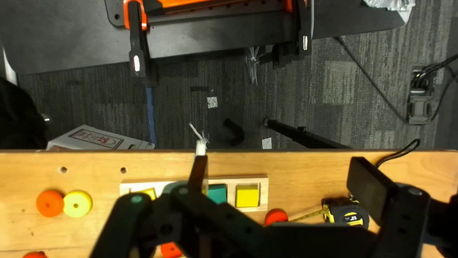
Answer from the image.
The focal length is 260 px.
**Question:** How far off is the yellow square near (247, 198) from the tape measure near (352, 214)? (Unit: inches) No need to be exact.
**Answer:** Around 6 in.

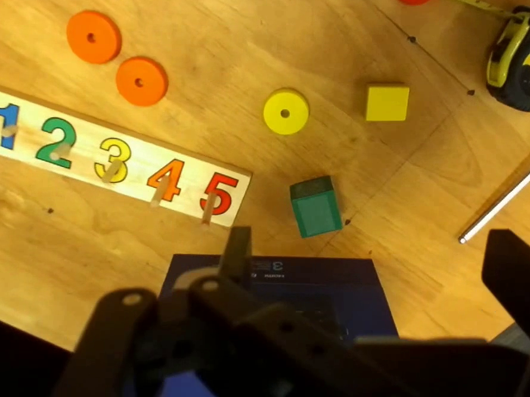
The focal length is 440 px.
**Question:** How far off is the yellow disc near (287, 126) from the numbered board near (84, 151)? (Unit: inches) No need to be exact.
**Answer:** Around 7 in.

